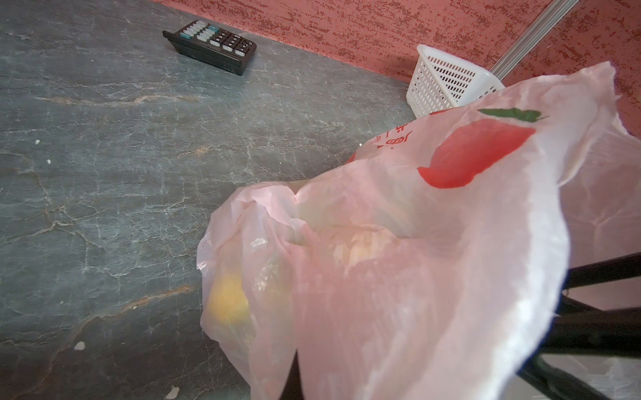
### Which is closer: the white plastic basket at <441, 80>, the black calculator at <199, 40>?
The black calculator

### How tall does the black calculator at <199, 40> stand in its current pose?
29 mm

